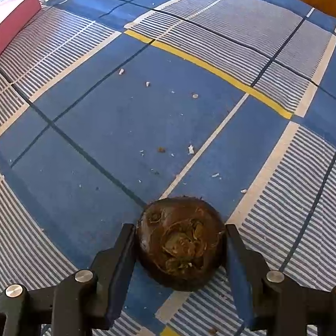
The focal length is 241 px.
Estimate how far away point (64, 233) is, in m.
0.118
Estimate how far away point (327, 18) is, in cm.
21.1
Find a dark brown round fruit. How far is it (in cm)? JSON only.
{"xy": [182, 247], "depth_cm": 9.8}
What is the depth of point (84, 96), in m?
0.161
